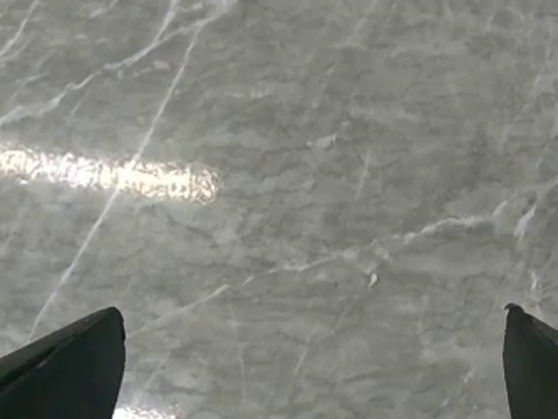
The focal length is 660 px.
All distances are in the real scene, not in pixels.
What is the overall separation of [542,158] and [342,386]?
0.17m

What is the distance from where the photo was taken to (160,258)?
387mm

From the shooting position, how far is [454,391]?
0.36 m

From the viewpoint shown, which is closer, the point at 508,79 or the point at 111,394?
the point at 111,394

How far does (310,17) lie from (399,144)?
0.298ft

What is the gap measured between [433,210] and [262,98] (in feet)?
0.39

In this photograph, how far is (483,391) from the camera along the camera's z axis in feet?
1.18

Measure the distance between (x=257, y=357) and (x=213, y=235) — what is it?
7.4 cm

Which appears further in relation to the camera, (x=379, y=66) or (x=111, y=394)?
(x=379, y=66)

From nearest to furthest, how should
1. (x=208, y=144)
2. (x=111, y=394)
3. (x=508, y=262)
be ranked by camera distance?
(x=111, y=394)
(x=508, y=262)
(x=208, y=144)

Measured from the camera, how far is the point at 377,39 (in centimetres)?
38.4

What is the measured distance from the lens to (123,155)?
394 mm

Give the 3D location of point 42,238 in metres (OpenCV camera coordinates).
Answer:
(-0.137, 0.018, 0.395)

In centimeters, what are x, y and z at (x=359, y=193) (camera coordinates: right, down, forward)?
(4.6, -0.9, 37.7)

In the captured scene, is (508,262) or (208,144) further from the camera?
(208,144)

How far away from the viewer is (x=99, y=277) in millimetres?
390

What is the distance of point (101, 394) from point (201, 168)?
0.26 m

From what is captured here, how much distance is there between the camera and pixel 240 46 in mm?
393

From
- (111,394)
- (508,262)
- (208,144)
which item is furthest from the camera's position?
(208,144)

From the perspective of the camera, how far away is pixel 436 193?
0.37 metres

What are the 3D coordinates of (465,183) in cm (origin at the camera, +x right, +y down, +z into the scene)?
(10.6, -1.5, 37.1)

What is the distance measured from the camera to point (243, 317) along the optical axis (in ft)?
1.24

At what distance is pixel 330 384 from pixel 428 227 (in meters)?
0.10
